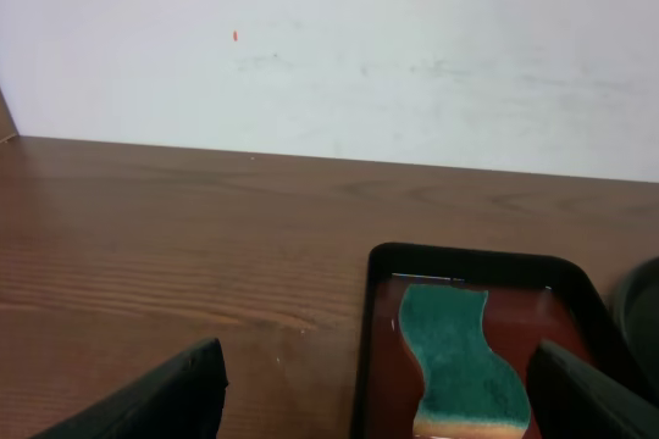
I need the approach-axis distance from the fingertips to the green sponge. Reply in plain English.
96 mm.
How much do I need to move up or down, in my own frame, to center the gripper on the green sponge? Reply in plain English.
A correction of 137 mm down.
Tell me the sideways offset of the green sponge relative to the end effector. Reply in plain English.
60 mm right, roughly.
